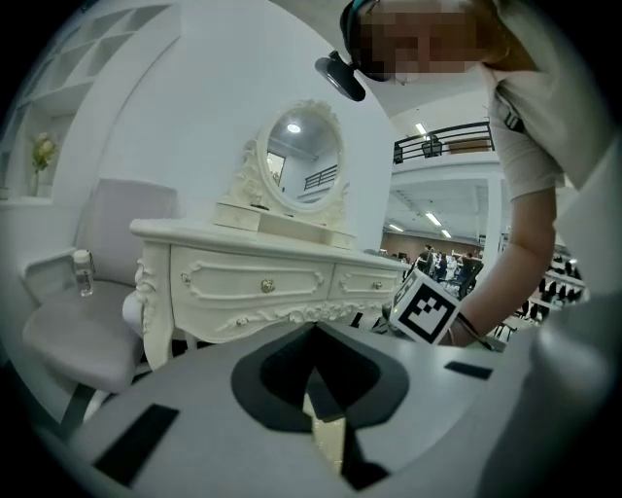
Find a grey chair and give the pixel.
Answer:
(87, 321)

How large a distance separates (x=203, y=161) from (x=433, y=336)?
33.65 inches

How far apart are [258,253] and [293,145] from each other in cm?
70.1

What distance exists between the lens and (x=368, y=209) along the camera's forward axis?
1.003 m

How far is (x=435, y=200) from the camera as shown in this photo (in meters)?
2.939

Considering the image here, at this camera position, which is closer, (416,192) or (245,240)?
(245,240)

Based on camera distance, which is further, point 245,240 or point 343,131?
point 343,131

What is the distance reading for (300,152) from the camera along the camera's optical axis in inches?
28.35

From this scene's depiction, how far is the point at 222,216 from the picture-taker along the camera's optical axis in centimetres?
48.3

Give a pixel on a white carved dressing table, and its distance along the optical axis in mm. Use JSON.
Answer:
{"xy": [262, 282], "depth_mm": 292}

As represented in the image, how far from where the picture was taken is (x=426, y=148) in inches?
88.15

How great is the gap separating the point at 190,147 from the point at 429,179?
10.682 ft

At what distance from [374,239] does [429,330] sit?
1060mm

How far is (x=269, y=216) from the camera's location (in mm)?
587

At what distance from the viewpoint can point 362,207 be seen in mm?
960

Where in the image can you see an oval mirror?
(303, 151)

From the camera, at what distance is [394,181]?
9.048 feet

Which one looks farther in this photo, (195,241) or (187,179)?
(187,179)

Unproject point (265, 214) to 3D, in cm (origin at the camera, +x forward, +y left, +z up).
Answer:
(57.0, 18.2, 14.0)

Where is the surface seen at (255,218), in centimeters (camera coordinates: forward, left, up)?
(54.3, 21.6, 12.0)
